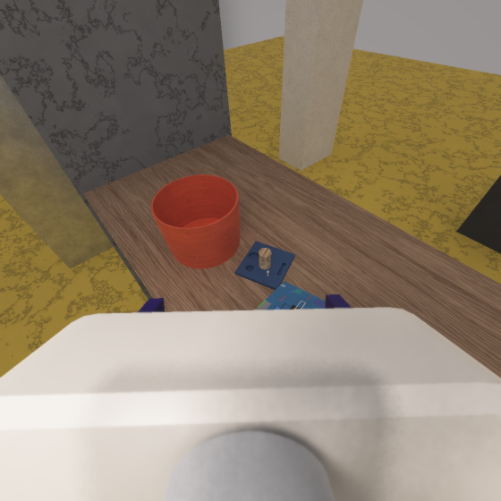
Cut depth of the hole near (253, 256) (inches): 0.3 inches
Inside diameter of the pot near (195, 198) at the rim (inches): 6.4 inches
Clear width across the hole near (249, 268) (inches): 0.7 inches
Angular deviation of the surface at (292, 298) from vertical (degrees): 64°
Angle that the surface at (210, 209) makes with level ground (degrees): 86°
